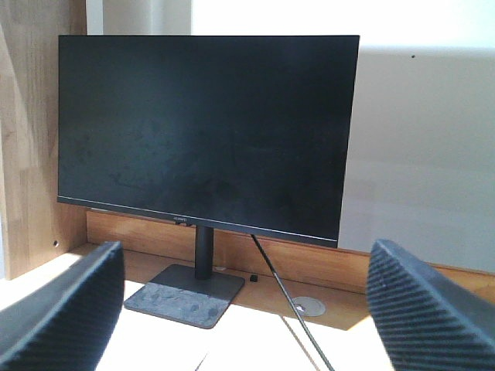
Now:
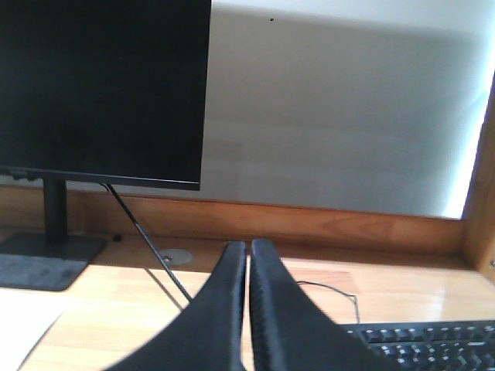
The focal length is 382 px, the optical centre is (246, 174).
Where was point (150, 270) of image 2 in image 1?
[285, 318]
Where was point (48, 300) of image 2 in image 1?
[198, 337]
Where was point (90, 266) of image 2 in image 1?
[231, 306]
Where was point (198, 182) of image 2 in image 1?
[336, 240]
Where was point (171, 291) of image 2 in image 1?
[305, 346]
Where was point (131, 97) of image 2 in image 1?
[275, 157]
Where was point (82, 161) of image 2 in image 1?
[230, 212]
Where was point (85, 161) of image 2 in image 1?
[233, 212]
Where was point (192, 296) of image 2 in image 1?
[326, 356]
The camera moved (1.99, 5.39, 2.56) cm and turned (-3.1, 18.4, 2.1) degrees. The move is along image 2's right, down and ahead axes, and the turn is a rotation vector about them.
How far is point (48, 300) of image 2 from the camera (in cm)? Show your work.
In image 1: (198, 337)
Lens distortion: small
Without the rotation = (198, 337) rotated by (3.1, -18.4, -2.1) degrees = (72, 331)
Parallax in y = 331 - 300 = 31 px
Pixels from centre = 331 - 174 = 157 px
Depth = (focal length * move down - pixels from centre * move ahead) / parallax = (382 * 5.39 - 157 * 2.56) / 31 = (2058.98 - 401.92) / 31 = 1657.06 / 31 = 53.5 cm
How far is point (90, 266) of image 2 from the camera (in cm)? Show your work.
In image 1: (231, 306)
Lens distortion: small
Without the rotation = (231, 306) rotated by (3.1, -18.4, -2.1) degrees = (108, 294)
Parallax in y = 294 - 266 = 28 px
Pixels from centre = 294 - 174 = 120 px
Depth = (focal length * move down - pixels from centre * move ahead) / parallax = (382 * 5.39 - 120 * 2.56) / 28 = (2058.98 - 307.2) / 28 = 1751.78 / 28 = 62.6 cm
